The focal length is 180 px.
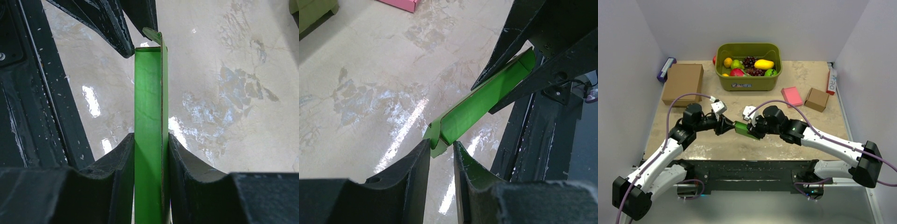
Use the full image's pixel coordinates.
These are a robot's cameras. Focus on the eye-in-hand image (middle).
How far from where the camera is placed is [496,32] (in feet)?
1.60

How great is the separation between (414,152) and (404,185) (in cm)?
4.4

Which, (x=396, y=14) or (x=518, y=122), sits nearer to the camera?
(x=518, y=122)

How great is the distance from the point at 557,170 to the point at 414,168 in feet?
1.22

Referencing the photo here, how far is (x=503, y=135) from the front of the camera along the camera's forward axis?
0.37 m

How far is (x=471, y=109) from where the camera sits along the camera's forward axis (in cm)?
16.1

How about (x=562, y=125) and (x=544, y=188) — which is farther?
(x=562, y=125)

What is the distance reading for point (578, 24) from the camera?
0.12 metres

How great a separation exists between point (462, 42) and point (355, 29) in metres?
0.24

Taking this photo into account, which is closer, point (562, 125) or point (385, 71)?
point (385, 71)

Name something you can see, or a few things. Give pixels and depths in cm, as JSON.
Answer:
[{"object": "box", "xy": [486, 100], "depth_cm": 17.0}]

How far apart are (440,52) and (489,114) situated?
7.01 inches

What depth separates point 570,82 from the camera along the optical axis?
46.7cm

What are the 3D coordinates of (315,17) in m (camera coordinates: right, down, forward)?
(-0.256, -0.181, 0.339)

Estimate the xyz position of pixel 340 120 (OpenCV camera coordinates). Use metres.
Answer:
(-0.188, 0.012, 0.307)

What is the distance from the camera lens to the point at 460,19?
475mm

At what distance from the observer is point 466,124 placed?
0.516 ft

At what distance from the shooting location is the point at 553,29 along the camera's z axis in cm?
14.1
